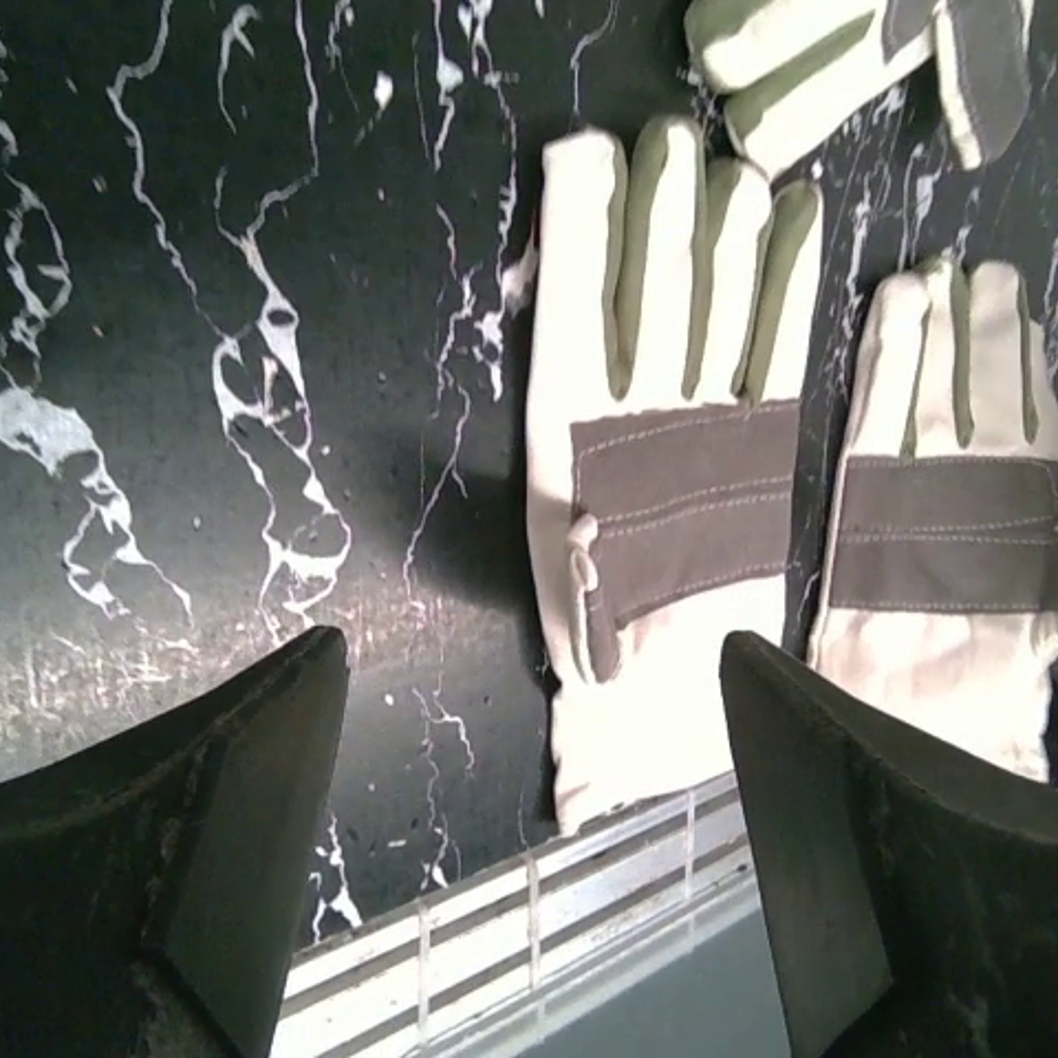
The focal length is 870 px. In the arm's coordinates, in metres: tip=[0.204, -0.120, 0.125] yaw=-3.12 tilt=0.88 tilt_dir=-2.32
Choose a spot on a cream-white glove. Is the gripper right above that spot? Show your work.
Cream-white glove: pixel (801, 65)
Where the gripper would land: (266, 513)
Error right in the picture ≈ 0.201 m
Error up in the picture ≈ 0.136 m
Picture right, in the arm's axes = (cos(yaw), sin(yaw)) = (cos(-3.12), sin(-3.12)) = (-1.000, -0.022)
Picture up, in the arm's axes = (-sin(yaw), cos(yaw)) = (0.022, -1.000)
Move = error right * picture right + error up * picture up = 0.201 * (-1.000, -0.022) + 0.136 * (0.022, -1.000) = (-0.198, -0.140) m
Goal = tip + move = (0.204, -0.120) + (-0.198, -0.140) = (0.006, -0.260) m
Length of the move = sqrt((-0.198)^2 + (-0.140)^2) = 0.242 m
Lined up (within 0.02 m)? 0.242 >= 0.02, so no
